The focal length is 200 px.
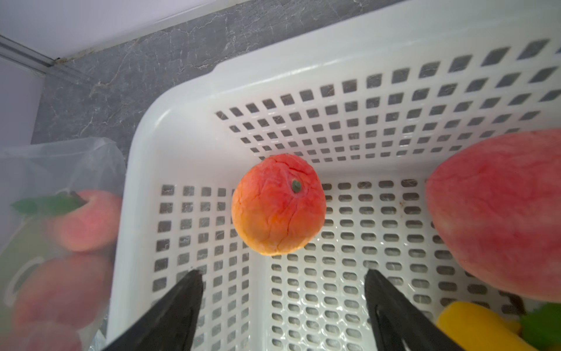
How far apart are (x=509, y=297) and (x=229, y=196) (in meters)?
0.197

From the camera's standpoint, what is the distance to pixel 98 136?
322 millimetres

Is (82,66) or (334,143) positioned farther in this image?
(82,66)

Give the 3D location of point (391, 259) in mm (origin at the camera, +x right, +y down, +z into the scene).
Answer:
(82, 62, 148)

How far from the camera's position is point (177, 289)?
7.7 centimetres

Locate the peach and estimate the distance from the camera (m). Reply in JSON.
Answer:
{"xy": [278, 203], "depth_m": 0.115}

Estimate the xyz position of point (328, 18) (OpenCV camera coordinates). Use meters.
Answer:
(0.048, -0.145, 0.201)

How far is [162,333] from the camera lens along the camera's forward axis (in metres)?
0.066

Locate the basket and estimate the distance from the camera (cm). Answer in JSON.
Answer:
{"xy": [272, 75], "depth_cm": 9.0}

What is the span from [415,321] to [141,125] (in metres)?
0.156

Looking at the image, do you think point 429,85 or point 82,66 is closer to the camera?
point 429,85

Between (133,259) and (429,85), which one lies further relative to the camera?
(133,259)

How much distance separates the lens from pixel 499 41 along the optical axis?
6.6cm

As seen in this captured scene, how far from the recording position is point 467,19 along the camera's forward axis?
0.210ft

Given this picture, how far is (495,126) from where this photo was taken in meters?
0.104

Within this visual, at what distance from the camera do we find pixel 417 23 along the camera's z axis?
6.9 centimetres

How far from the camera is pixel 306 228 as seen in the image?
12.0 cm

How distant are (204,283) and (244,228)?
58 millimetres

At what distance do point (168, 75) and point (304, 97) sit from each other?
0.859ft
